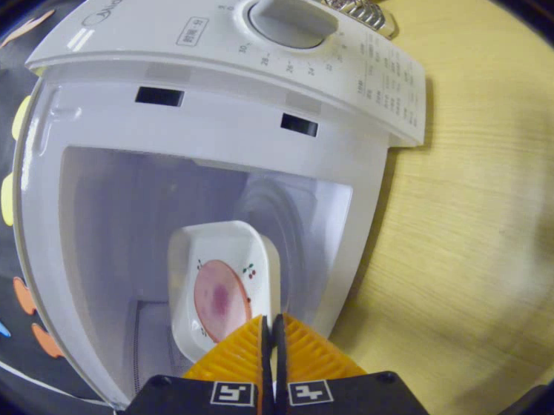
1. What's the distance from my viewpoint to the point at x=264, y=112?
124 mm
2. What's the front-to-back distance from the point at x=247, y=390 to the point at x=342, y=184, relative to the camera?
104 mm
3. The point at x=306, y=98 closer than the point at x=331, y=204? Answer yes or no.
Yes
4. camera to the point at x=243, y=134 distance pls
123 mm
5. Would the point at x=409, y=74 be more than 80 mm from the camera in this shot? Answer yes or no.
Yes
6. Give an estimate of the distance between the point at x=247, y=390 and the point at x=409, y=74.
208 mm
